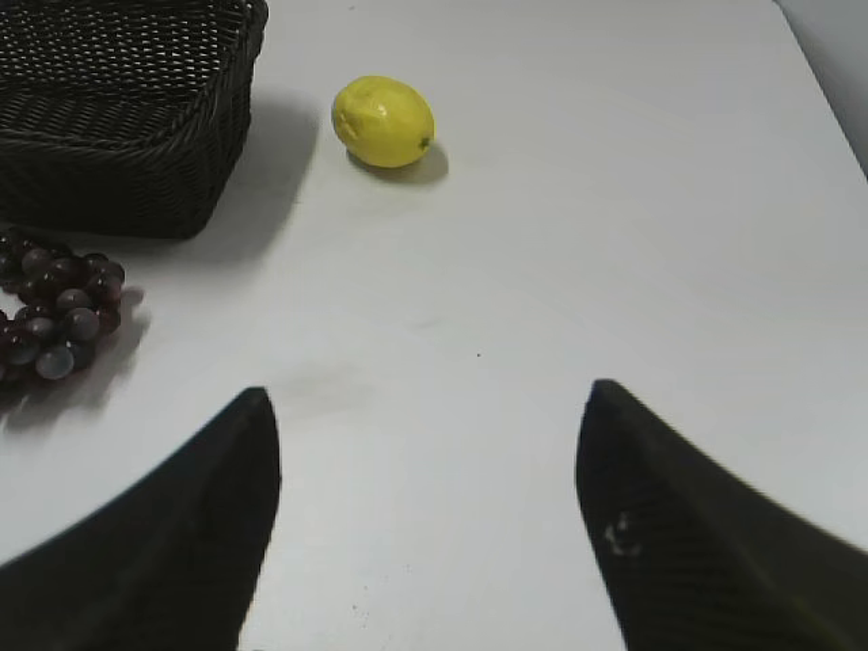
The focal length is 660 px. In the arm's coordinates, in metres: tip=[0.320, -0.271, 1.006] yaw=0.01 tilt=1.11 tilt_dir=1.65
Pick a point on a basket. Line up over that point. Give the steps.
Basket: at (122, 170)
Where the gripper would land: below the image
Error right in the image ≈ -0.201 m
Error up in the image ≈ 0.263 m
Image right, in the arm's axes = (cos(yaw), sin(yaw)) = (cos(0.01), sin(0.01)) = (1.000, 0.010)
Image up, in the arm's axes = (-sin(yaw), cos(yaw)) = (-0.010, 1.000)
Move = error right × image right + error up × image up = -0.201 × (1.000, 0.010) + 0.263 × (-0.010, 1.000) = (-0.204, 0.261) m
Target = tip + move = (0.320, -0.271) + (-0.204, 0.261) = (0.116, -0.010) m
Length of the move = √((-0.204)² + 0.261²) = 0.331 m
Already lined up (within 0.02 m)? 0.331 ≥ 0.02, so no
